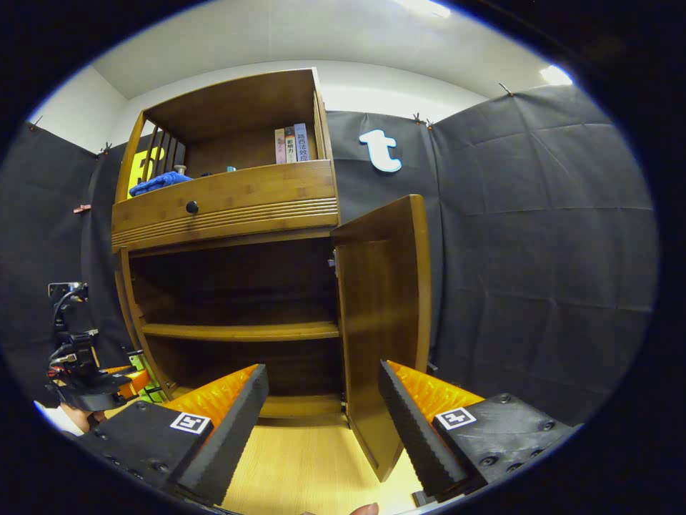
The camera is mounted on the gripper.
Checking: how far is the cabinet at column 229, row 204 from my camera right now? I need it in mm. Estimated at 393 mm.
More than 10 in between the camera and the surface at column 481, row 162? Yep
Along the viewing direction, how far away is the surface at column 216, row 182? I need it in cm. 39.0 cm from the camera.
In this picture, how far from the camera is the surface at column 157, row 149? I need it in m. Roughly 0.523 m.
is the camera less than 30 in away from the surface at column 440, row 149 Nope
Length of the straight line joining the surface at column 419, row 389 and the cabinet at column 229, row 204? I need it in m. It comes to 0.440 m.
